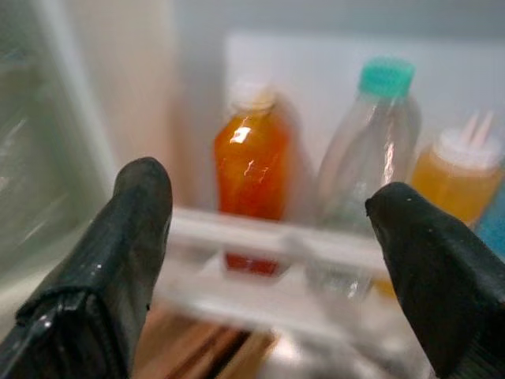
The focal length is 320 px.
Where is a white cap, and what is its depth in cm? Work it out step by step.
Location: (249, 95)
Opposite edges: (231, 95), (275, 95)
Apparent size = 275 - 231 = 44 px
Actual size ~ 3.1 cm
Distance = focal length * actual size / apparent size = 320 * 3.1 / 44 = 22.5 cm
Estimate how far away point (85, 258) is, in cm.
5.9
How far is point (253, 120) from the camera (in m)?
0.225
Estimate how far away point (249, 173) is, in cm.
23.8
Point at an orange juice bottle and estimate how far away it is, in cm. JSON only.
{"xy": [456, 174], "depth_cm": 19.0}
